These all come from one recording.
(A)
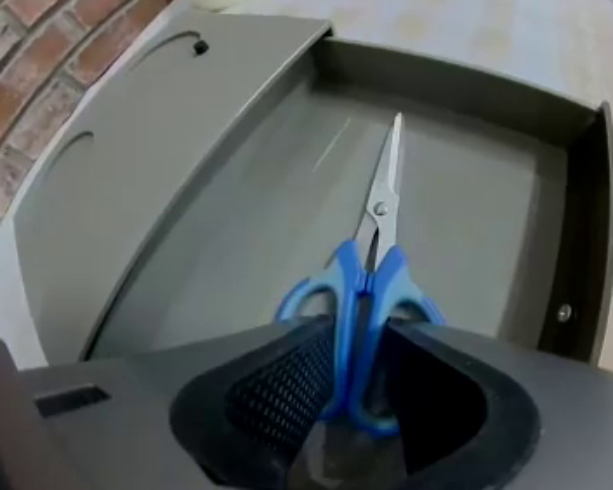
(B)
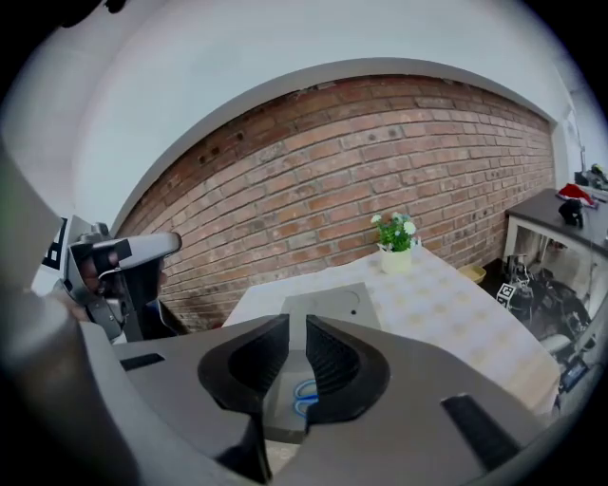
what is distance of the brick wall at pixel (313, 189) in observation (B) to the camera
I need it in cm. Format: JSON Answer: {"result_cm": 49.8}
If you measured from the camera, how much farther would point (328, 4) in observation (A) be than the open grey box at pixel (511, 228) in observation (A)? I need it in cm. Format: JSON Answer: {"result_cm": 10.8}
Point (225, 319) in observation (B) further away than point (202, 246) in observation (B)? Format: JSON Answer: {"result": true}
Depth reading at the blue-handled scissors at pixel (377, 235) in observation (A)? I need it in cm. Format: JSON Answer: {"result_cm": 12.2}
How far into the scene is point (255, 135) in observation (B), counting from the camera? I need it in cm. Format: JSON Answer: {"result_cm": 44.8}
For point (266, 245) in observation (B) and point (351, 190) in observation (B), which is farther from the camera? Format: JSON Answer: {"result": "point (266, 245) in observation (B)"}
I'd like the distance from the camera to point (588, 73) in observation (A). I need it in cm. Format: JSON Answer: {"result_cm": 9.6}
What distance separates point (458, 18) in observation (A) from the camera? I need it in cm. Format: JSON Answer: {"result_cm": 14.9}
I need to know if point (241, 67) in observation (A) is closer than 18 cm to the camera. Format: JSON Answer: {"result": true}
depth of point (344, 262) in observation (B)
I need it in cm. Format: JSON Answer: {"result_cm": 57.7}
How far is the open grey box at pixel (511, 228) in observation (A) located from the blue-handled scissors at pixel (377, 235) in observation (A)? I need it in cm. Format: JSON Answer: {"result_cm": 6.5}
